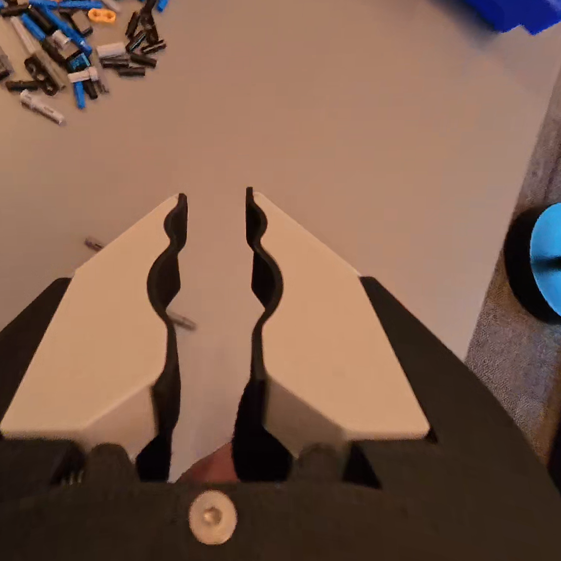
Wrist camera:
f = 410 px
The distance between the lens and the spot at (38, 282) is 20 centimeters.
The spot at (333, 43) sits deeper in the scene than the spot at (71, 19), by 8 centimeters.
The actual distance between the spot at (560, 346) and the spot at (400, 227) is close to 136 centimeters.
